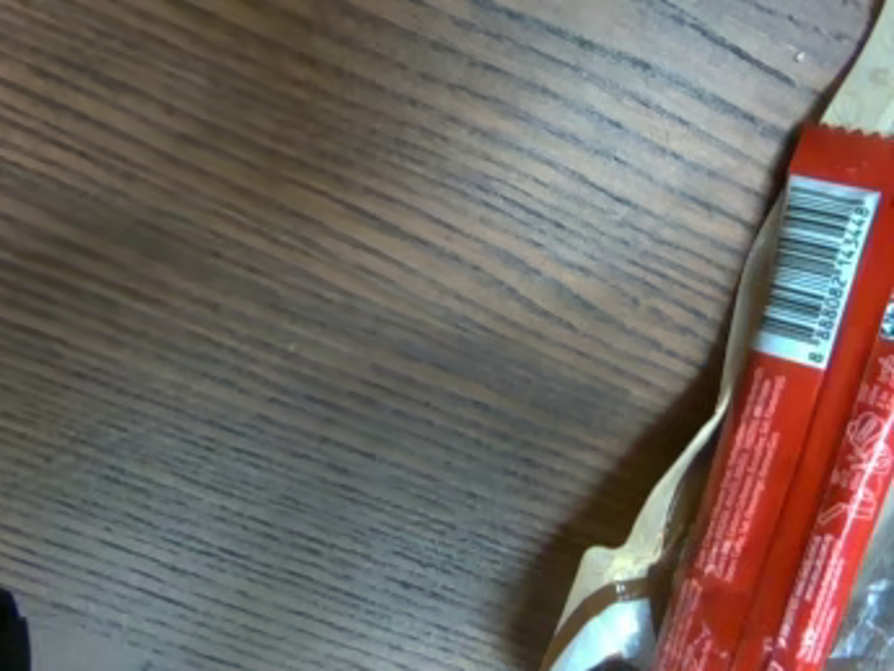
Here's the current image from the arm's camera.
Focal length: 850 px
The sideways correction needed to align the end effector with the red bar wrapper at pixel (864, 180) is 7.1 cm right.
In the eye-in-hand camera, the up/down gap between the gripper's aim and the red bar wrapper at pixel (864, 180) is 3.3 cm up.
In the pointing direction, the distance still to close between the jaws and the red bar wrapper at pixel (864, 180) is 7.4 cm.
